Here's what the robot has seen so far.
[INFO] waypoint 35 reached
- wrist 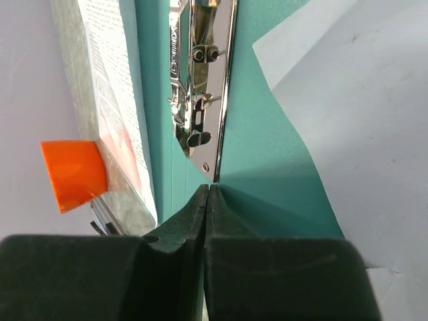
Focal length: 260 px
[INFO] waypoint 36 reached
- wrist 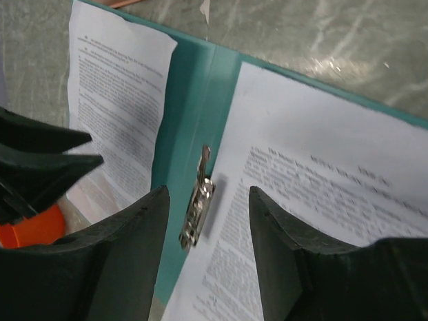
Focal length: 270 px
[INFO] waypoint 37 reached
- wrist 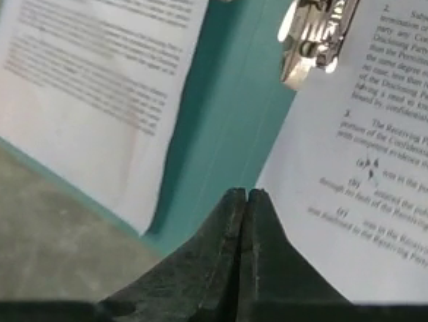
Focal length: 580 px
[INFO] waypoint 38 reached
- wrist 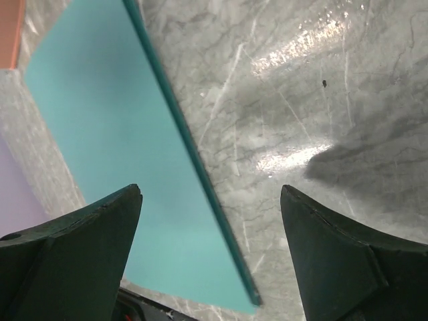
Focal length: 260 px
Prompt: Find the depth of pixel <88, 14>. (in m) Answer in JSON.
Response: {"value_m": 0.229}

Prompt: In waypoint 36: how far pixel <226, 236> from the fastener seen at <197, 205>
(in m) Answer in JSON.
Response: {"value_m": 0.039}

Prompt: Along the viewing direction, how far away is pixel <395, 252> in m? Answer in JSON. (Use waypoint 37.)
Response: {"value_m": 0.227}

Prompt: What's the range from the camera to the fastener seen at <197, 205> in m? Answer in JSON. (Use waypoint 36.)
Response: {"value_m": 0.246}

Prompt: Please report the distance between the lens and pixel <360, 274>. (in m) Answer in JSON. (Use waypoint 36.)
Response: {"value_m": 0.039}

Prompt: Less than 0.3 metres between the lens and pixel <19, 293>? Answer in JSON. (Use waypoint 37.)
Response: {"value": false}

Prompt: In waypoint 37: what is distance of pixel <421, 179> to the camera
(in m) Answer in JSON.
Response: {"value_m": 0.222}

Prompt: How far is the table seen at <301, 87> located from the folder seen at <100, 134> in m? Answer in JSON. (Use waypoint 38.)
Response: {"value_m": 0.243}

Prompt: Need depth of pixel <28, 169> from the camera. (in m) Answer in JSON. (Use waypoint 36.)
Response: {"value_m": 0.215}

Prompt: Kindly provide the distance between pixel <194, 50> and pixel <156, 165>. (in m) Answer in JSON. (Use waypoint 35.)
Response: {"value_m": 0.129}

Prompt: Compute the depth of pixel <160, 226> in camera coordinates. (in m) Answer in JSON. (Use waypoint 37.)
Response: {"value_m": 0.309}

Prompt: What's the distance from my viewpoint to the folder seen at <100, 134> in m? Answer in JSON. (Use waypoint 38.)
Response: {"value_m": 0.301}

